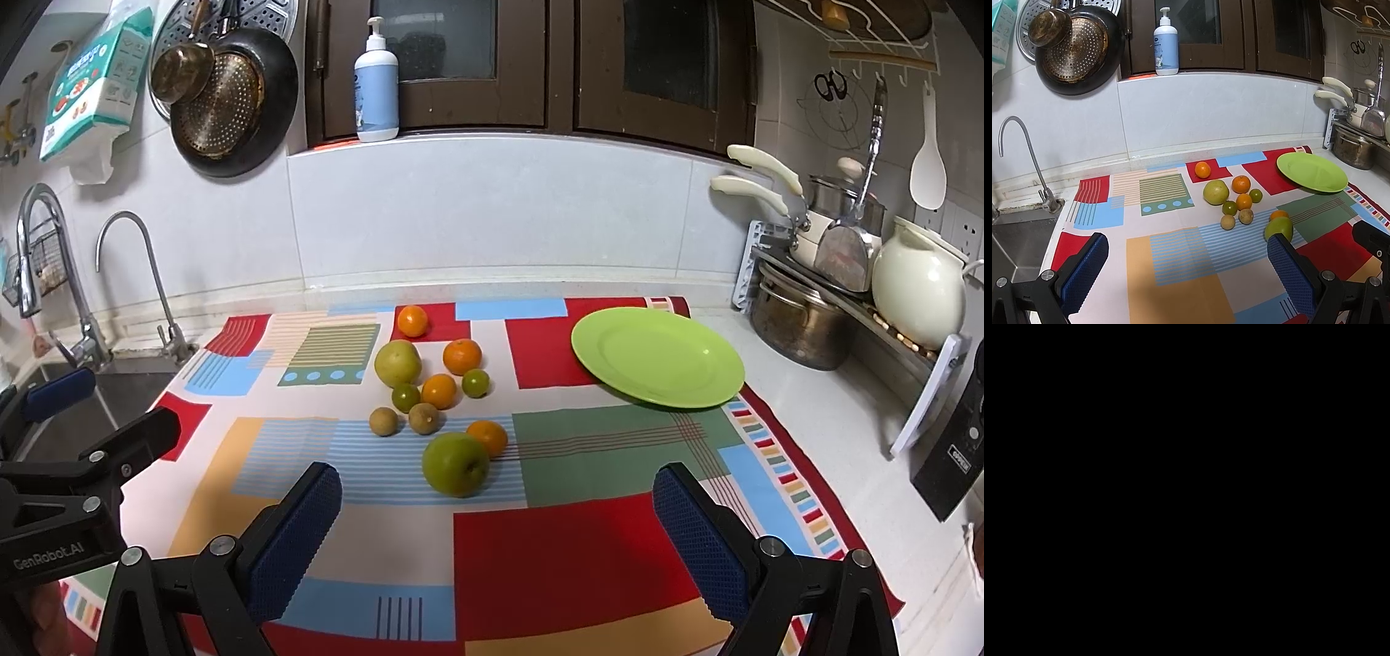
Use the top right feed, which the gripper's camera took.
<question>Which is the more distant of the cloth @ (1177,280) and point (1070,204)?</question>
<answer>point (1070,204)</answer>
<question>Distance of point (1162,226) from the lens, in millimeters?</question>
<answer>331</answer>
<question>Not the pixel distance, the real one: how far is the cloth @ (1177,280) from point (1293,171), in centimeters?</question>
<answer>41.3</answer>
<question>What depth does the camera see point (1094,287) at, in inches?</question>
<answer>8.3</answer>
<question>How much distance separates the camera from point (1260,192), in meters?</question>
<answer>0.377</answer>
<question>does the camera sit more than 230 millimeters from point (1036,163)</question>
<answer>yep</answer>
